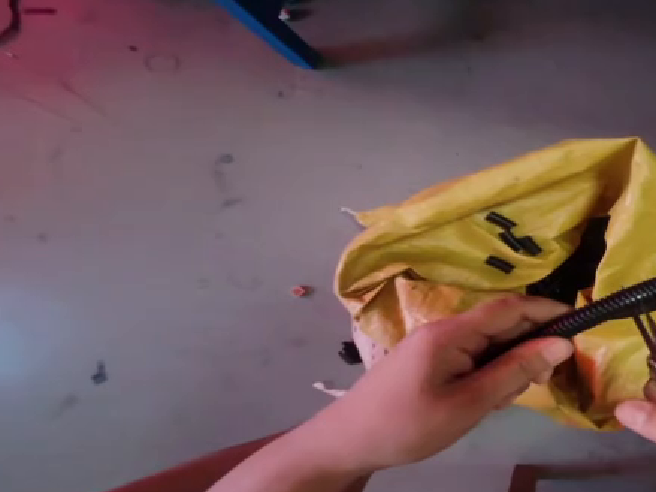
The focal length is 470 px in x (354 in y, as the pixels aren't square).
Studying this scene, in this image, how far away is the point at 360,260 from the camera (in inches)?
23.44

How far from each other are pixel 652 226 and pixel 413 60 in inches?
19.29

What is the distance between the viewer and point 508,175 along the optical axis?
0.501 metres

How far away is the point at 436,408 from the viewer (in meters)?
0.213

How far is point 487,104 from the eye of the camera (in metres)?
0.709

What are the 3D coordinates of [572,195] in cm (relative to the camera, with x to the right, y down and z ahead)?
(26.4, -9.1, 55.1)

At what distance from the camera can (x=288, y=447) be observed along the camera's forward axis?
23.8cm

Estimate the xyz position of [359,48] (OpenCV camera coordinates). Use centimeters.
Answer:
(4.2, -37.1, 79.5)

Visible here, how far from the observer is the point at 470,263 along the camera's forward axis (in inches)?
23.21

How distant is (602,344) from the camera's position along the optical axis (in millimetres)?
453

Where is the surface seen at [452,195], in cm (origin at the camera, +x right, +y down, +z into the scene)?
(11.4, -7.4, 53.2)

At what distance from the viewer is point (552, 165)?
477mm

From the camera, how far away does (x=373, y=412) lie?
0.222 metres
